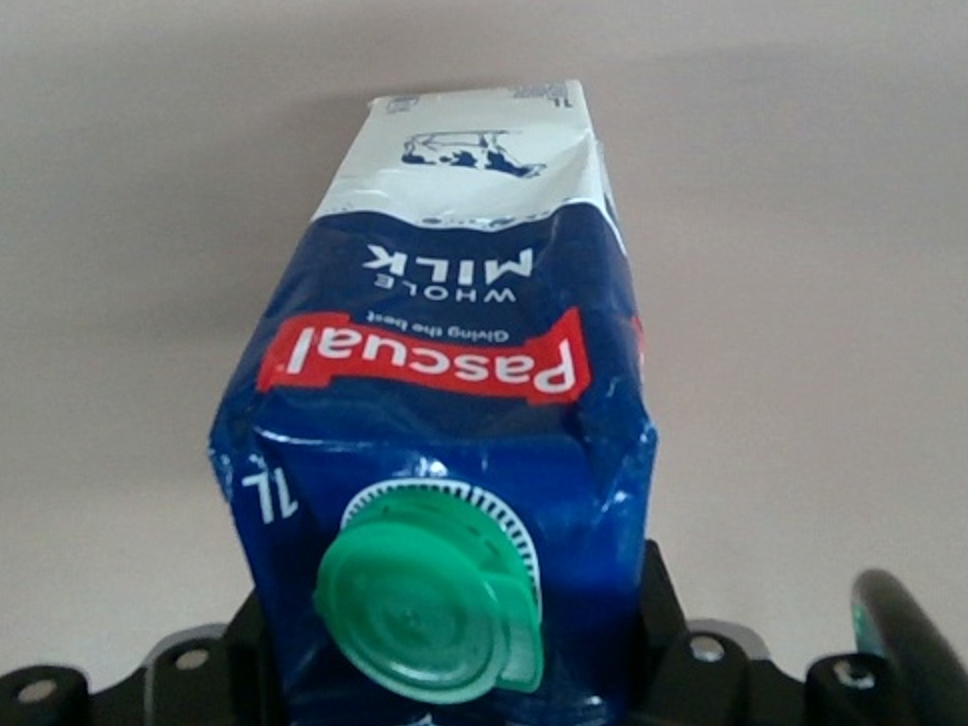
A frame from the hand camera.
**The green cap less wide than 6.4 centimetres? True or false?**
true

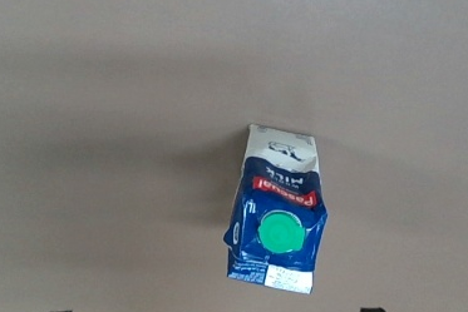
**The milk less wide than 20 centimetres? True or false?**
true

